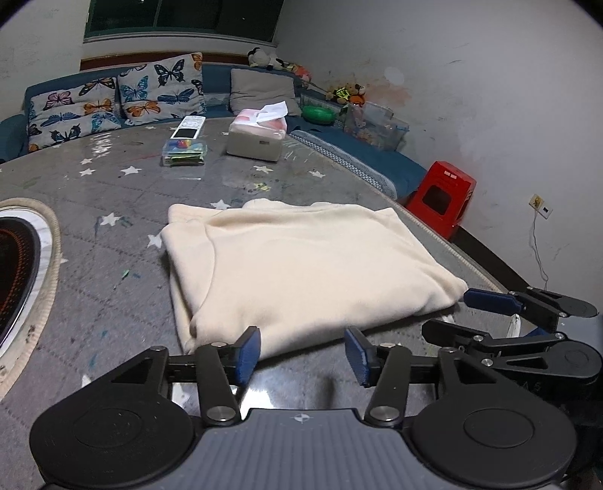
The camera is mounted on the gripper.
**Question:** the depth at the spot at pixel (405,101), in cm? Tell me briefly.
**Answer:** The spot at pixel (405,101) lies at roughly 177.0 cm from the camera.

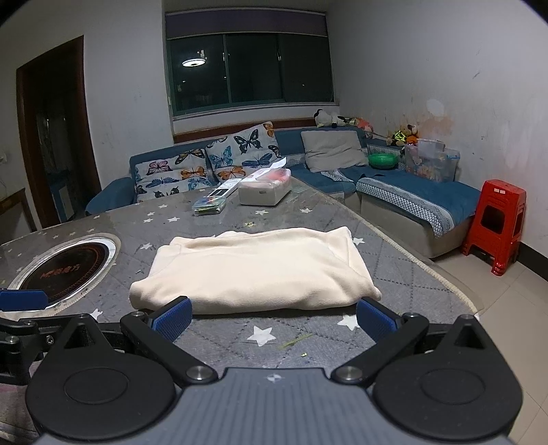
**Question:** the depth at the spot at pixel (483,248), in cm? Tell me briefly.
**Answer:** The spot at pixel (483,248) lies at roughly 121.3 cm from the camera.

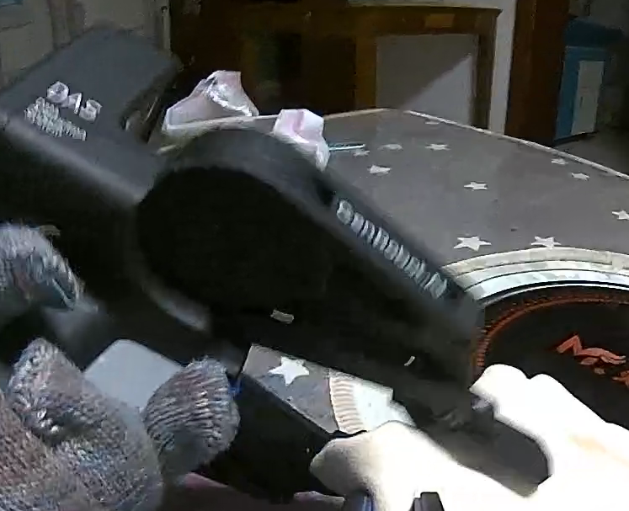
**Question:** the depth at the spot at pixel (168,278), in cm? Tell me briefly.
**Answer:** The spot at pixel (168,278) lies at roughly 14.9 cm from the camera.

